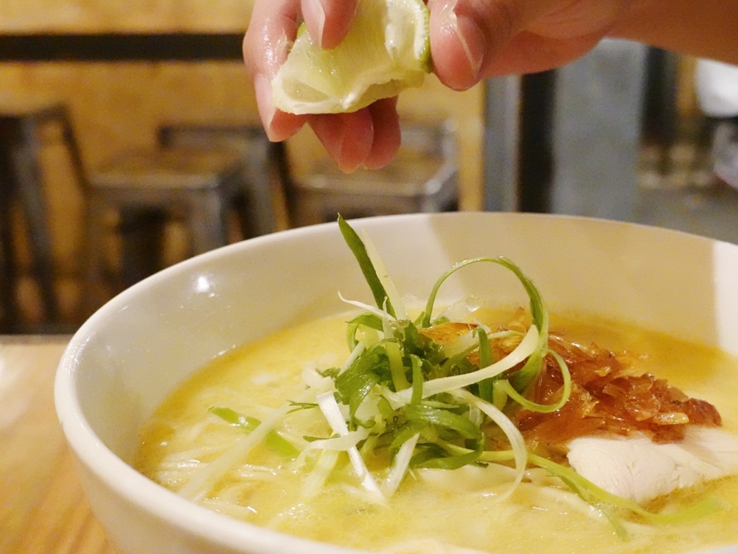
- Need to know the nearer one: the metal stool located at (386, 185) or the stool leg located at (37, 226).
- the metal stool
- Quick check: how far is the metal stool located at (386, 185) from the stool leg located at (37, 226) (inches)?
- 37 in
